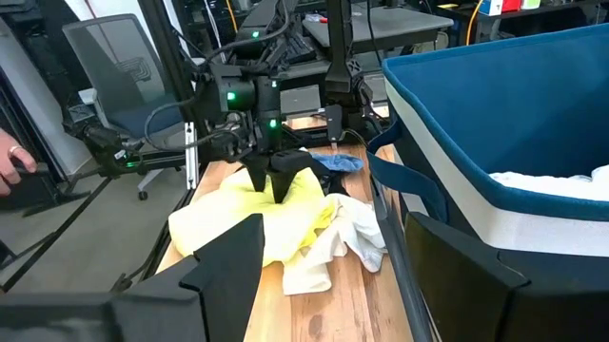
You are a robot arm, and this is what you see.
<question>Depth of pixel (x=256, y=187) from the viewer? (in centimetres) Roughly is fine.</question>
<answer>About 55 cm</answer>
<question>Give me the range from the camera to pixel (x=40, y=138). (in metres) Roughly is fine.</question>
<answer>About 2.76 m</answer>
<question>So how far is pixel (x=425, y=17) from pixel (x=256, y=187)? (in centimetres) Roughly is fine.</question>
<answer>About 115 cm</answer>
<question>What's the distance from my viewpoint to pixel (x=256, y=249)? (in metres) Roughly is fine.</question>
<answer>About 0.09 m</answer>
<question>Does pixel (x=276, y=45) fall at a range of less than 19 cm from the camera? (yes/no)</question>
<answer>No</answer>
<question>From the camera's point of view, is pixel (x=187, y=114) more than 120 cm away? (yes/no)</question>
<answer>No</answer>
